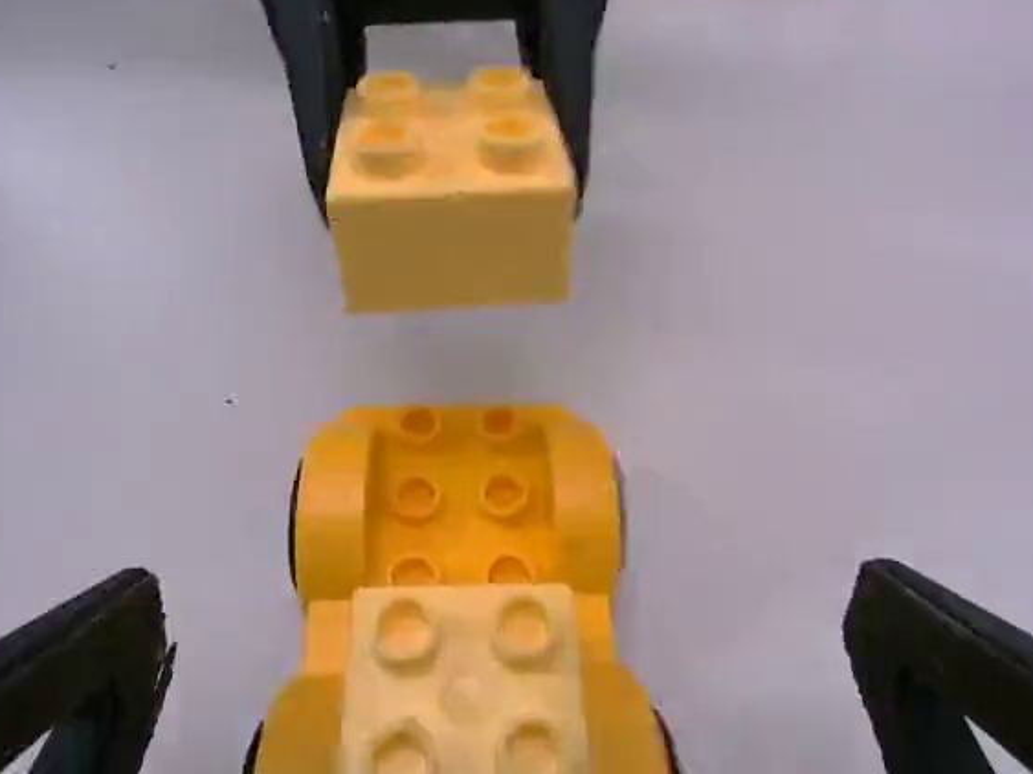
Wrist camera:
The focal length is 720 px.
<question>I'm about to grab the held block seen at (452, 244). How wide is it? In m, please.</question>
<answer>around 0.033 metres</answer>
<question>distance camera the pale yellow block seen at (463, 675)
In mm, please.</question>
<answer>around 99 millimetres</answer>
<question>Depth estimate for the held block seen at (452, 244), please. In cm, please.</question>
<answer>around 9.8 centimetres</answer>
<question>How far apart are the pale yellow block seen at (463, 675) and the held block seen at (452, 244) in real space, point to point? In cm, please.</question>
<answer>around 5.9 centimetres</answer>
